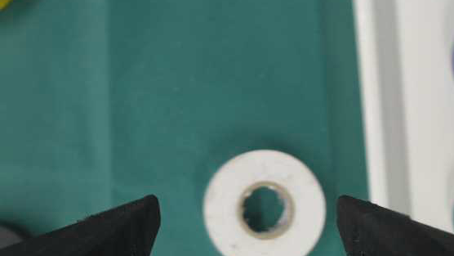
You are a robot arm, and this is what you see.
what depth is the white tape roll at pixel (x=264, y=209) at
around 34.1 centimeters
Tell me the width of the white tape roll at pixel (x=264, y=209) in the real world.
around 7.4 centimeters
